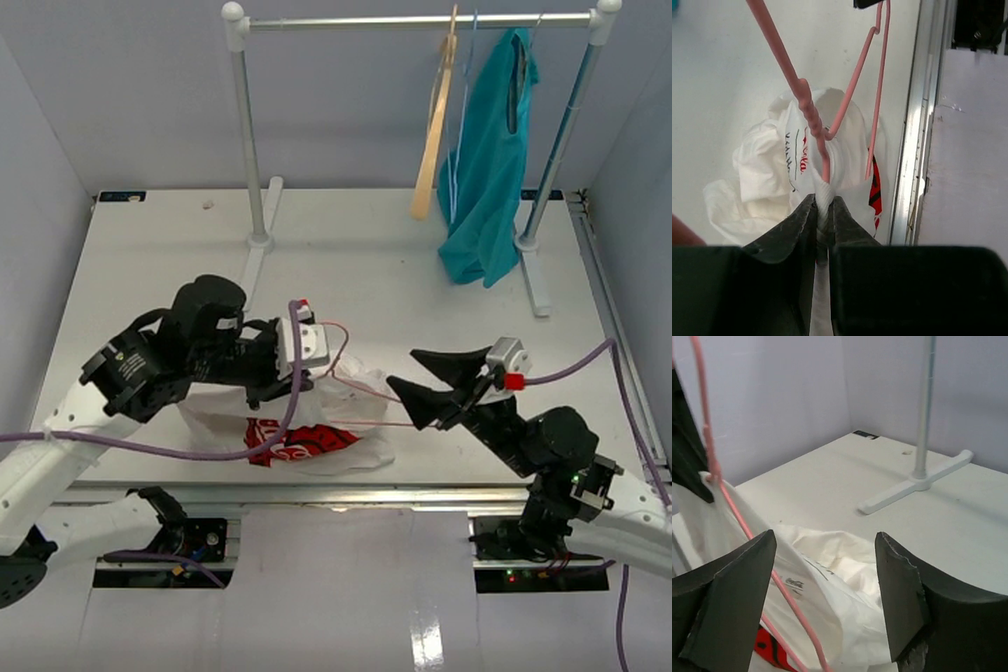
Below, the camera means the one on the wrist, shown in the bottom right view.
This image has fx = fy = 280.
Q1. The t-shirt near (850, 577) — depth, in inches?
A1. Approximately 15.9 inches.

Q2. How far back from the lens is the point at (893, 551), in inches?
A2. 4.4 inches.

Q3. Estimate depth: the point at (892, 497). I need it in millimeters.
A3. Somewhere near 637 millimeters.

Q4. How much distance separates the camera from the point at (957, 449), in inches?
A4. Around 30.5 inches.

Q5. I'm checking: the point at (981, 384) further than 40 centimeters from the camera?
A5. Yes.

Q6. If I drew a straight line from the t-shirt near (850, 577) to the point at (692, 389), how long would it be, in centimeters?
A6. ~60.3 centimeters

